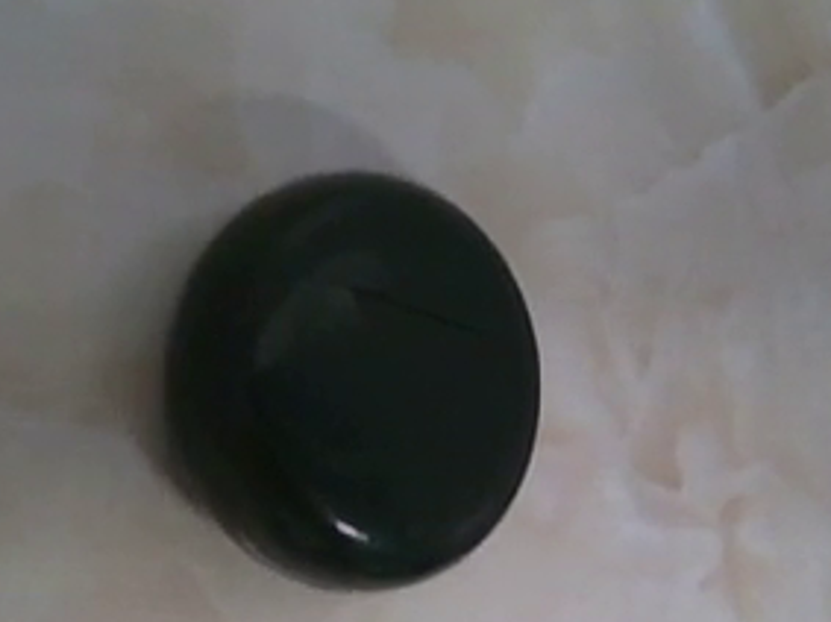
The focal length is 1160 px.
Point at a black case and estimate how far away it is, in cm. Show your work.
Location: (353, 379)
Edge pixels: (298, 575), (410, 182)
Apparent span = √((410 - 298)² + (575 - 182)²) = 409 px
Actual span ≈ 4.7 cm
Distance = focal length · actual span / apparent span = 1160 · 4.7 / 409 = 13.3 cm
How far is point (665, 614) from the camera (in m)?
0.191
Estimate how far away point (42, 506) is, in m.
0.125
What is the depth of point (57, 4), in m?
0.127
